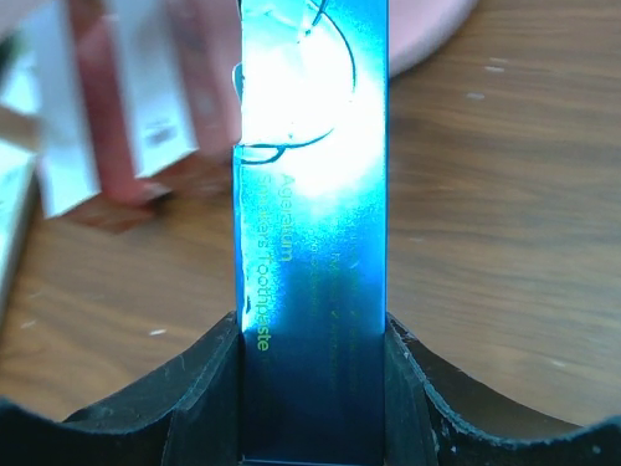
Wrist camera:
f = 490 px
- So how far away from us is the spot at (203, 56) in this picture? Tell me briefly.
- Approximately 35.6 cm.
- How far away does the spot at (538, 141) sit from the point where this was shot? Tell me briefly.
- Estimated at 28.7 cm.
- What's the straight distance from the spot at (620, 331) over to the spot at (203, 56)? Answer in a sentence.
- The distance is about 31.5 cm.
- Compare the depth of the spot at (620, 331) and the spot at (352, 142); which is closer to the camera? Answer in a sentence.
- The spot at (352, 142) is nearer.
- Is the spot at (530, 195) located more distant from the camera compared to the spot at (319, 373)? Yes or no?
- Yes
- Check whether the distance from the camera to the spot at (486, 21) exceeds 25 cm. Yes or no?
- Yes
